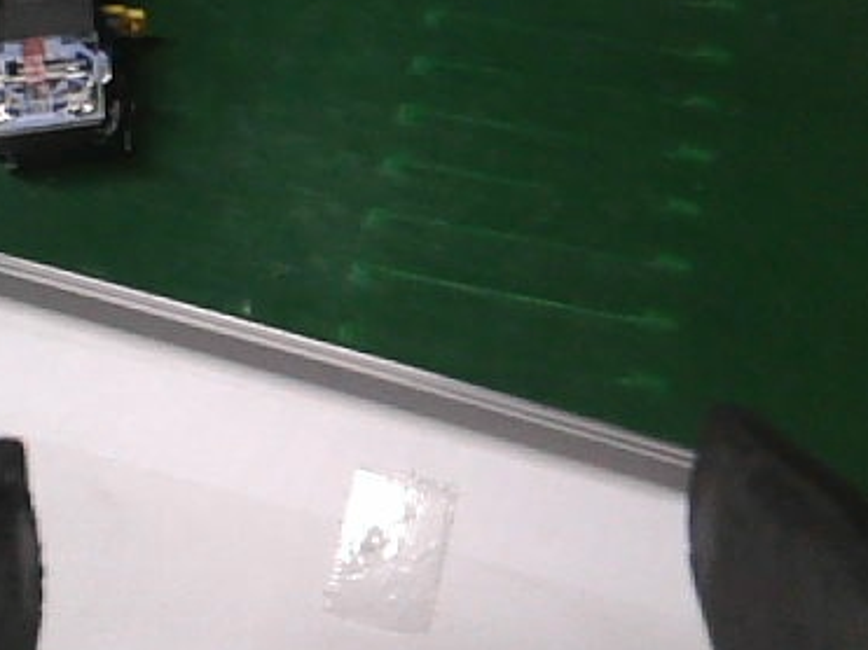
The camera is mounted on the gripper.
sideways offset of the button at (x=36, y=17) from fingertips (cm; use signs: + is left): +8.6
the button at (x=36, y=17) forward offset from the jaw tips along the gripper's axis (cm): 19.6
